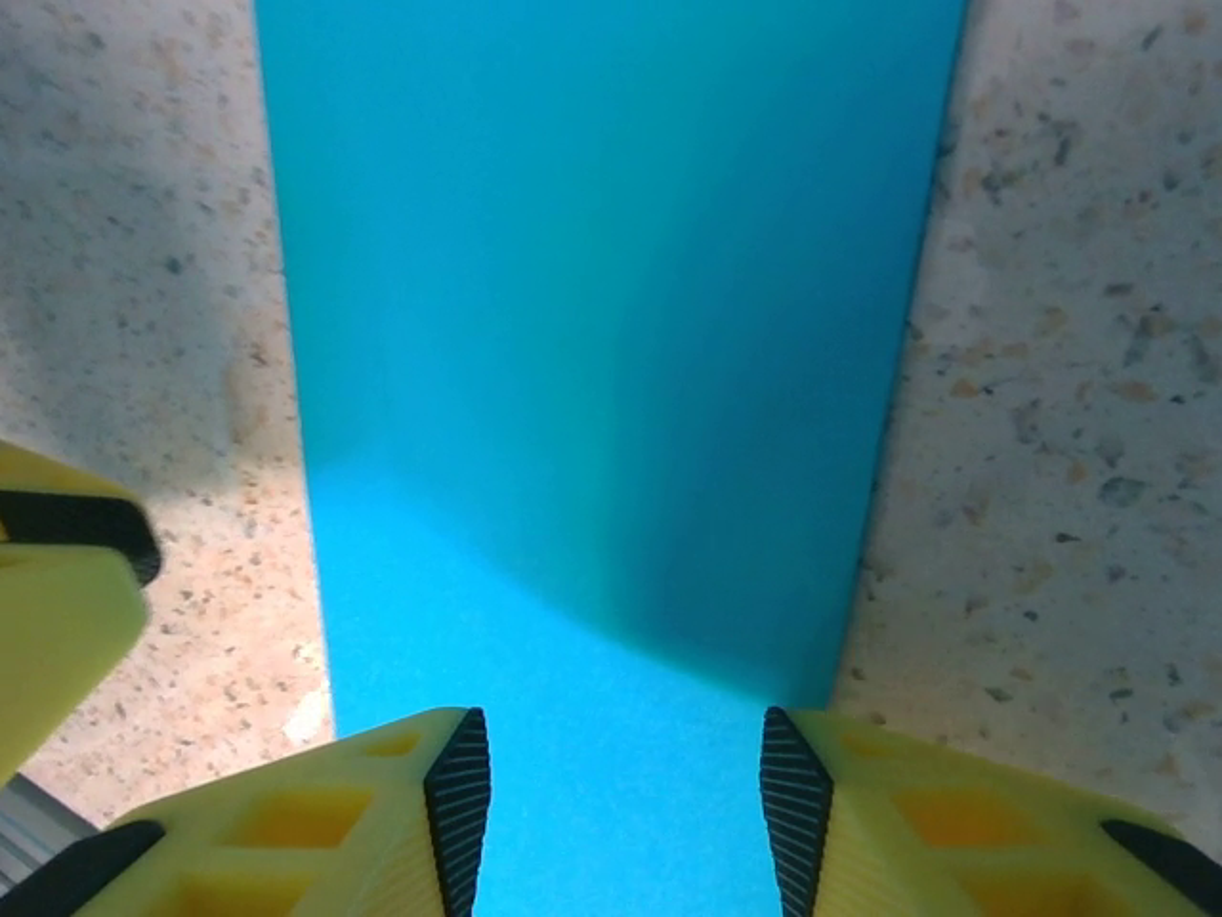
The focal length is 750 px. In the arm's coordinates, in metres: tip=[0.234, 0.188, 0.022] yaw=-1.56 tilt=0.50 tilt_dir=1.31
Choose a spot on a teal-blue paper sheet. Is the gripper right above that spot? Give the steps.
Teal-blue paper sheet: at (604, 239)
Where the gripper would land: (678, 673)
Offset right in the image ≈ -0.010 m
Offset up in the image ≈ 0.060 m
Image right, in the arm's axes = (cos(yaw), sin(yaw)) = (cos(-1.56), sin(-1.56)) = (0.011, -1.000)
Image up, in the arm's axes = (-sin(yaw), cos(yaw)) = (1.000, 0.011)
Move = offset right * image right + offset up * image up = -0.010 * (0.011, -1.000) + 0.060 * (1.000, 0.011) = (0.060, 0.011) m
Target = tip + move = (0.234, 0.188) + (0.060, 0.011) = (0.294, 0.199) m
Length of the move = sqrt(0.060^2 + 0.011^2) = 0.061 m
Lined up (within 0.02 m)? 0.061 >= 0.02, so no
